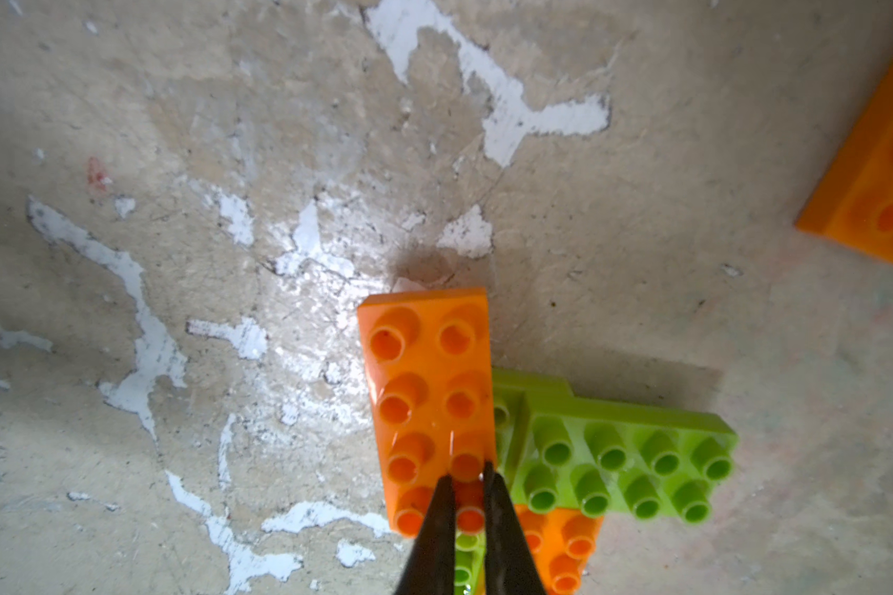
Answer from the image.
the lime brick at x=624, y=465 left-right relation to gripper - right
